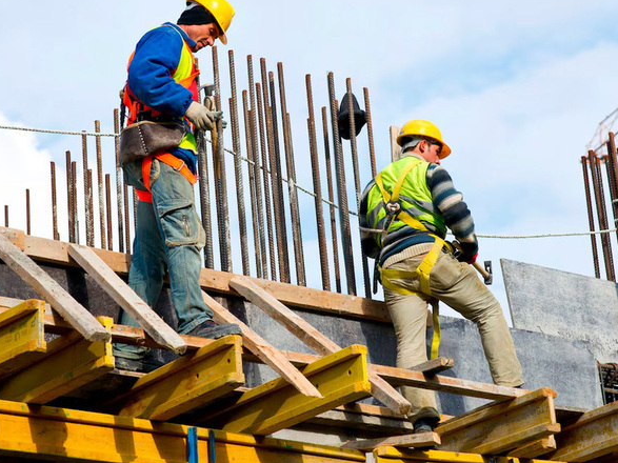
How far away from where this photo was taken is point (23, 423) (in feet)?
37.7

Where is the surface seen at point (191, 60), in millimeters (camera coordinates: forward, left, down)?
(14834, 722, -1047)

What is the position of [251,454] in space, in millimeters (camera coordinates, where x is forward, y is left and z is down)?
(12994, 310, 1192)

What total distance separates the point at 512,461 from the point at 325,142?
17.8ft

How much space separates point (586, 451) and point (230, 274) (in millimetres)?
2587

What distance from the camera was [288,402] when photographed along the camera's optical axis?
503 inches

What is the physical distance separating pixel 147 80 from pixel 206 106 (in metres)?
1.61

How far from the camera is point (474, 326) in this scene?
18.3 meters

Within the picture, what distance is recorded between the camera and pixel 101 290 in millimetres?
15039

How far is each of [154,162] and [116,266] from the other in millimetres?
1220

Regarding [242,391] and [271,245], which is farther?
[271,245]

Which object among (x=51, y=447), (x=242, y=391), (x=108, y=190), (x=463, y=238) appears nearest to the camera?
(x=51, y=447)

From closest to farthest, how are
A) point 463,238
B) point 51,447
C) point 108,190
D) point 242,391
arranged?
point 51,447, point 242,391, point 463,238, point 108,190

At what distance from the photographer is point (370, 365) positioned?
13234 millimetres

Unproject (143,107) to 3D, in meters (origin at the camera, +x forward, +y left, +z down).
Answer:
(14.49, 0.99, -0.74)

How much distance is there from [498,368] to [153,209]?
2966 millimetres

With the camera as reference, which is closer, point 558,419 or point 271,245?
point 558,419

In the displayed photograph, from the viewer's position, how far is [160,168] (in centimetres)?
1415

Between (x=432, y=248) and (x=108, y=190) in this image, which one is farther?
(x=108, y=190)

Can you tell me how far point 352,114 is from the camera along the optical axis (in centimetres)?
1993

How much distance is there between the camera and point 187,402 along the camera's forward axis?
39.8 feet

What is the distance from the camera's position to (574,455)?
15.7 meters

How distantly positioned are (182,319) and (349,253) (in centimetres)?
560
